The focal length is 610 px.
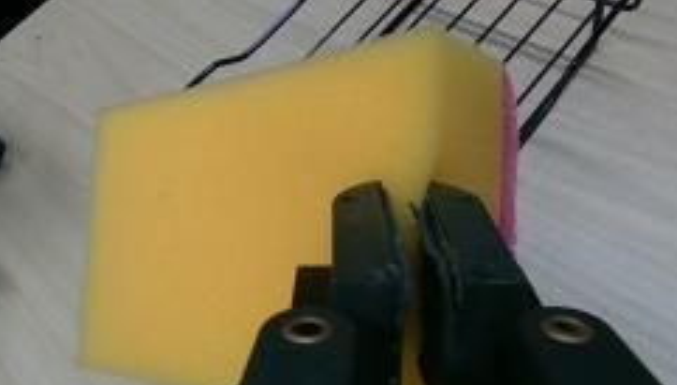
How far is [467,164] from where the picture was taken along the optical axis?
0.394 ft

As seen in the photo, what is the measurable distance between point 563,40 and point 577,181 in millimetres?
85

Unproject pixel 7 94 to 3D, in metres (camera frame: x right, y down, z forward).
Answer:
(-0.229, -0.068, 0.424)

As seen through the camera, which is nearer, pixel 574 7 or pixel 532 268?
pixel 532 268

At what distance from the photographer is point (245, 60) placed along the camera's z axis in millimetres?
367

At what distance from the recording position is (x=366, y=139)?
118mm

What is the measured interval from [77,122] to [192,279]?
0.277 meters

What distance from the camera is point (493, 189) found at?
0.427ft

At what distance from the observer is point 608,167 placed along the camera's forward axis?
26.9 cm

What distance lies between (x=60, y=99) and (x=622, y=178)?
1.123 feet

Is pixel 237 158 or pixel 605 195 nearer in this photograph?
pixel 237 158

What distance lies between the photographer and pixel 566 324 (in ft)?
0.234

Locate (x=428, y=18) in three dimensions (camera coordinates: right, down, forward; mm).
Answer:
(51, -99, 346)

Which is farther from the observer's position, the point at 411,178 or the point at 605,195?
the point at 605,195

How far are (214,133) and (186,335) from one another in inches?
2.00

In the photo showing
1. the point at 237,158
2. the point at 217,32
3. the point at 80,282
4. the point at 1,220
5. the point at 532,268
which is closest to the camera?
the point at 237,158

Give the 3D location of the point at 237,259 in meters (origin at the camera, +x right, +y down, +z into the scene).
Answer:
(-0.023, 0.015, 0.140)

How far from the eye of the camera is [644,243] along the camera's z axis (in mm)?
247

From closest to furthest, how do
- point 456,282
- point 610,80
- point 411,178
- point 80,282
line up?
point 456,282
point 411,178
point 610,80
point 80,282

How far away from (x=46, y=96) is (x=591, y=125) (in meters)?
0.340

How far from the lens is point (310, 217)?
0.409 ft

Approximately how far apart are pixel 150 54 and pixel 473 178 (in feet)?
1.084

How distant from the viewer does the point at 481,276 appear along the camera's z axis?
76 millimetres
